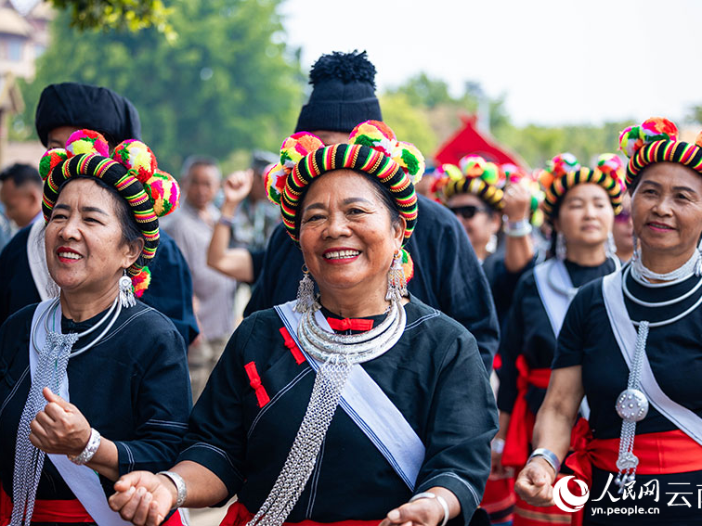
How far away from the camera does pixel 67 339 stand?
292 cm

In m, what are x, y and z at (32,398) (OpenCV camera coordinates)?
(-1.03, 0.44, 2.86)

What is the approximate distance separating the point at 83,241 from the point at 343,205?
923mm

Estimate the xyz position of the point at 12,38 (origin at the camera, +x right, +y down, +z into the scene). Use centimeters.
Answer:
(-2580, -1713, 6734)

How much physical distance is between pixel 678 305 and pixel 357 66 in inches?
68.0

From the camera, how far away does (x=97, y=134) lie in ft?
11.3

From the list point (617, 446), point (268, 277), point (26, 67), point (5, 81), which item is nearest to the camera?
point (617, 446)

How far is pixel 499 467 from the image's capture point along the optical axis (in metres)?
5.47

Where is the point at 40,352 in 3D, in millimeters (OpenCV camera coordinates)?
(-1026, 297, 2918)

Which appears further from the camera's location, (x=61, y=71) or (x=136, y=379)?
(x=61, y=71)

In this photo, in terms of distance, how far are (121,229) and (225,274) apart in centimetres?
209

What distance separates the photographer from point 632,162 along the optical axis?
3.63m

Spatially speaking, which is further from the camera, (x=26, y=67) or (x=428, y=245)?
(x=26, y=67)

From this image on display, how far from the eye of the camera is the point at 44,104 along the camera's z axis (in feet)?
13.7

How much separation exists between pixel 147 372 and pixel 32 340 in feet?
1.39

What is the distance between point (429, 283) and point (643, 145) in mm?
1037

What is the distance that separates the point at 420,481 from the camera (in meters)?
2.51

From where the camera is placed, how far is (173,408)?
2.86 metres

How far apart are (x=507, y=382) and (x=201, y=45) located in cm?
3874

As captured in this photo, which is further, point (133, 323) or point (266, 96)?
point (266, 96)

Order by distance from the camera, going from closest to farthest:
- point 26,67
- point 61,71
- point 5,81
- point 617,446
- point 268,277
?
point 617,446 → point 268,277 → point 5,81 → point 61,71 → point 26,67

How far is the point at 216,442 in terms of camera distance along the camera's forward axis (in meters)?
2.68

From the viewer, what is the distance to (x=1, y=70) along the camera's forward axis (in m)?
66.7
